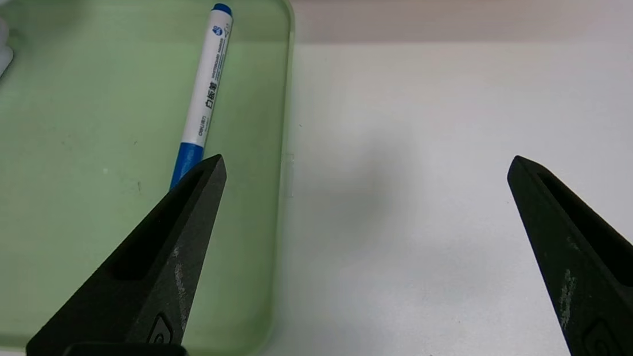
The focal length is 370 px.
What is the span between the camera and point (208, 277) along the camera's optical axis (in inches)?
10.12

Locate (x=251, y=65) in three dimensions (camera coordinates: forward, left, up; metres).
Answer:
(0.293, 0.050, 0.087)

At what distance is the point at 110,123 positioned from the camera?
0.294 metres

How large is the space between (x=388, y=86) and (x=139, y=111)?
0.191 m

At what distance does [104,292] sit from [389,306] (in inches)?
7.75

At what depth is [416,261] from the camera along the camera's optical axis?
245 millimetres

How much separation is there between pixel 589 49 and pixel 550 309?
191 millimetres

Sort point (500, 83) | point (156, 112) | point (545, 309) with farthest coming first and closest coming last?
point (156, 112)
point (500, 83)
point (545, 309)

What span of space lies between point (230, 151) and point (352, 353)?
16.3 centimetres

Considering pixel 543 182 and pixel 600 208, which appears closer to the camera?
pixel 543 182

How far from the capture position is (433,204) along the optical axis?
0.253 meters

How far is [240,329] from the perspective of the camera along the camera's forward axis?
24.7 cm

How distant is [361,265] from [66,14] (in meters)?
0.318

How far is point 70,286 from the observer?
0.266 meters

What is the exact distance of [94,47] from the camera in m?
0.312

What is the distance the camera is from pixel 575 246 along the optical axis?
0.086 meters

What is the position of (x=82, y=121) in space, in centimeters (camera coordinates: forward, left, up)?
(29.7, 18.1, 4.4)

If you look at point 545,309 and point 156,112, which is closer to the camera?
point 545,309

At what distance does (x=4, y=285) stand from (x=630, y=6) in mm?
502

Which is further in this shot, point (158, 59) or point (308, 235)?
point (158, 59)

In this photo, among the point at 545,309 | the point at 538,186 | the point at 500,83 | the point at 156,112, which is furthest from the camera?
the point at 156,112

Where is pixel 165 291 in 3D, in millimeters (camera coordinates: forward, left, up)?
(83, 33, -25)

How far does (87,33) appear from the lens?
317mm
